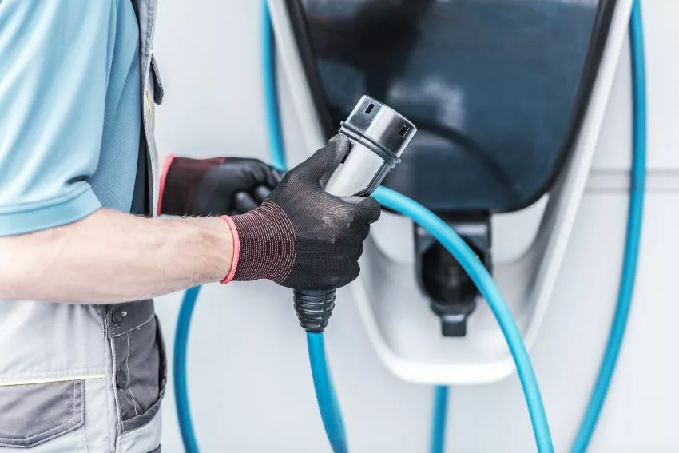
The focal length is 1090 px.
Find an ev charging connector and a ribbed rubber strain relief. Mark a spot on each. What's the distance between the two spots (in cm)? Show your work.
Ev charging connector: at (359, 180), depth ~ 119.3 cm
Ribbed rubber strain relief: at (314, 308), depth ~ 125.2 cm
Gap in the image plane ~ 15.4 cm
Depth gap = 125.2 - 119.3 = 5.9 cm
Distance = sqrt(gap in the image plane**2 + depth gap**2) = sqrt(15.4**2 + 5.9**2) = 16.5 cm
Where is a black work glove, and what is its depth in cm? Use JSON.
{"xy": [305, 229], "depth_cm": 115.7}
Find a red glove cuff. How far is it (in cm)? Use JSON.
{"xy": [235, 250], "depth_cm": 112.3}
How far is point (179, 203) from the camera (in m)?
1.467
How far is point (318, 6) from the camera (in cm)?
132.7
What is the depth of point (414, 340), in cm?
152.4
